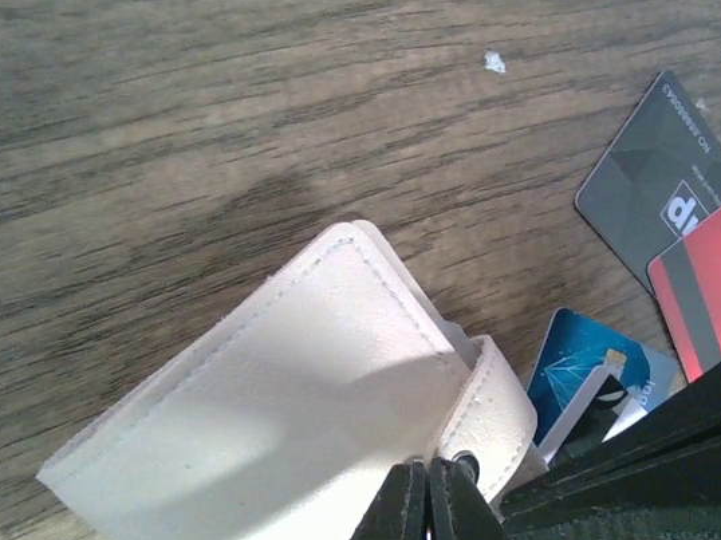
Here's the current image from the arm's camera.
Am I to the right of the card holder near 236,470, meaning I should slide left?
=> Yes
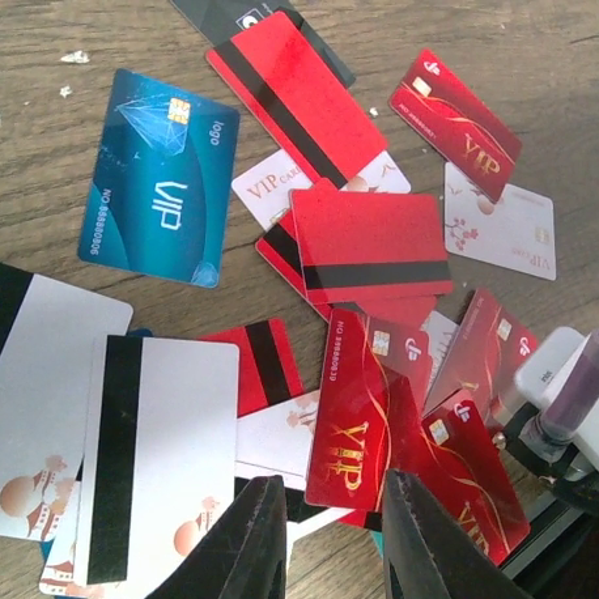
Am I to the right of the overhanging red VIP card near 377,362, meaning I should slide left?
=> No
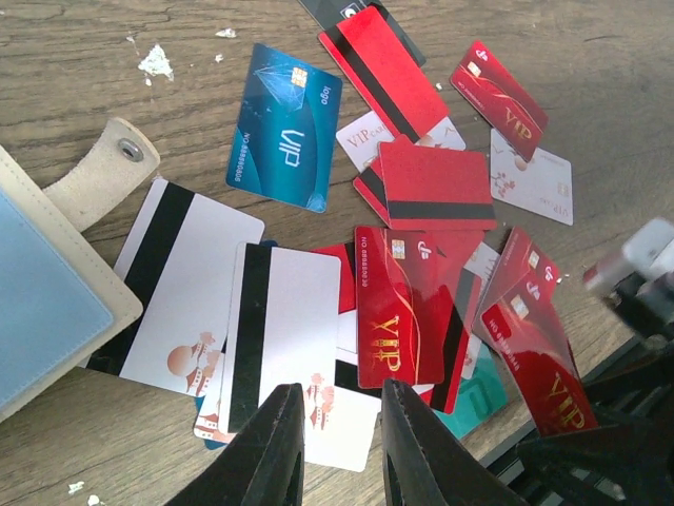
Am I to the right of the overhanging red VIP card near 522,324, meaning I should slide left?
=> No
